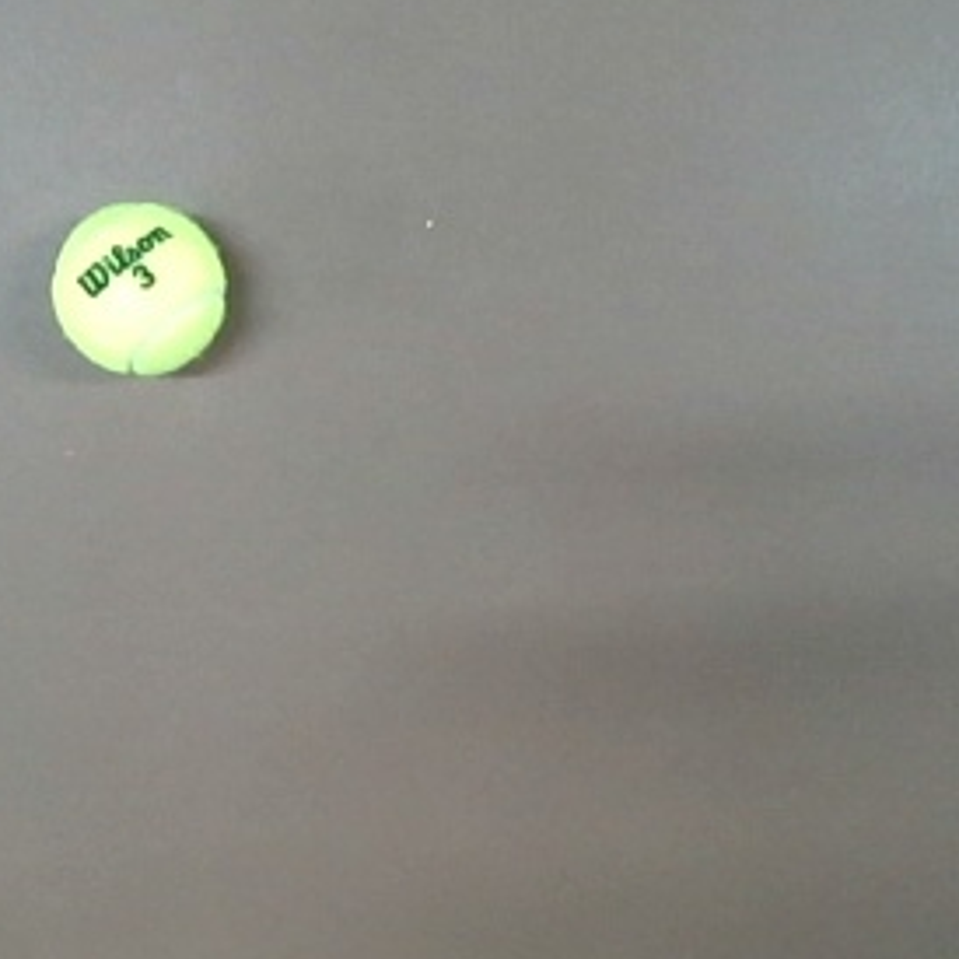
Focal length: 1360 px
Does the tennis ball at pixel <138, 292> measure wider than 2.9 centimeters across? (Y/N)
Y
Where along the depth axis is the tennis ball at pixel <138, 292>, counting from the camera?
Around 51.8 centimeters
